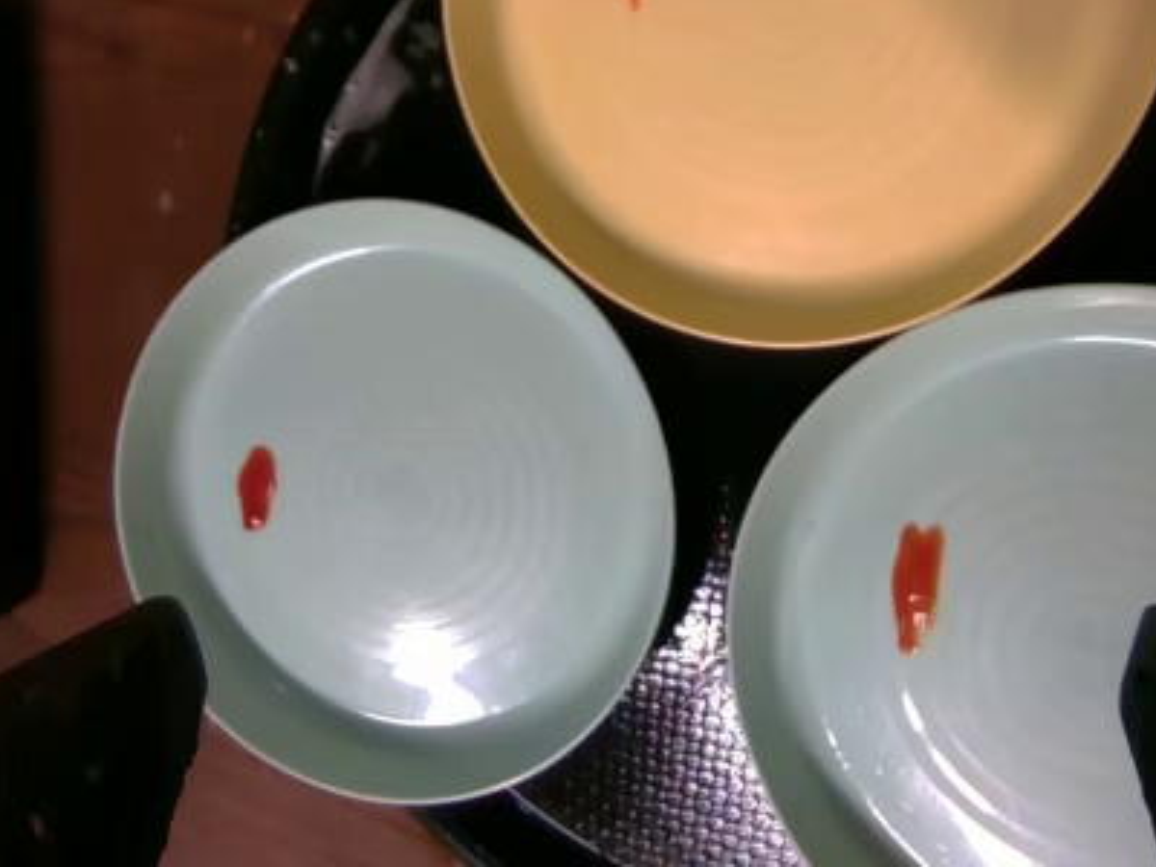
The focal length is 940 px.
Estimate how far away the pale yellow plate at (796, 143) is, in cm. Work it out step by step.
Physical span ≈ 17.7 cm
Edge pixels: (460, 86), (1154, 86)
Span in the image = 1154 − 460 = 694 px
Distance = focal length × physical span / span in the image = 940 × 17.7 / 694 = 24.0 cm
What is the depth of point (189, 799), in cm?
37.4
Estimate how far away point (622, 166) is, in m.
0.271
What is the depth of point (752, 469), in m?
0.272
